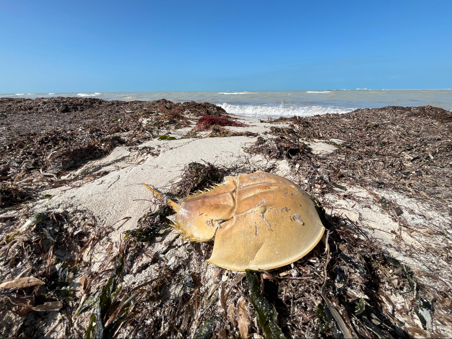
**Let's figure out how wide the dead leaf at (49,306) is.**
Probably around 0.012 m.

